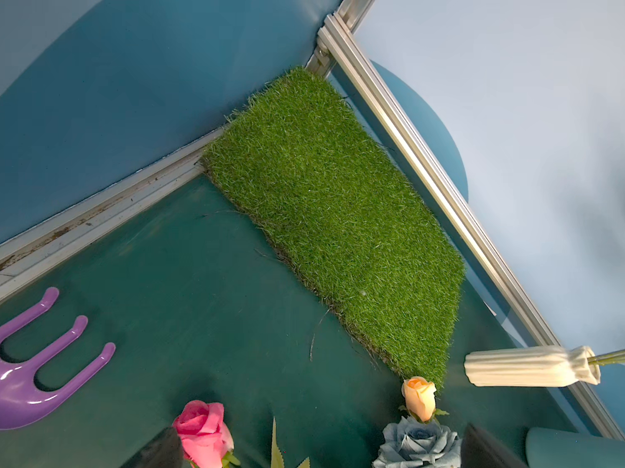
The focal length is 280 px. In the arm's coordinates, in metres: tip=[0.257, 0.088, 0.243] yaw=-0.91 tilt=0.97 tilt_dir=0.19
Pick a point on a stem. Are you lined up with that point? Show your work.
Stem: pixel (227, 467)
Where the gripper would land, going straight down: (196, 398)
Offset right in the image ≈ 0.033 m
Offset up in the image ≈ -0.055 m
Image right, in the arm's axes = (cos(yaw), sin(yaw)) = (cos(-0.91), sin(-0.91)) = (0.614, -0.790)
Image up, in the arm's axes = (-sin(yaw), cos(yaw)) = (0.790, 0.614)
Move = offset right × image right + offset up × image up = 0.033 × (0.614, -0.790) + (-0.055) × (0.790, 0.614) = (-0.023, -0.060) m
New position = tip + move = (0.257, 0.088) + (-0.023, -0.060) = (0.234, 0.028) m
Length of the move = √((-0.023)² + (-0.060)²) = 0.064 m
Lined up (within 0.02 m)? 0.064 ≥ 0.02, so no
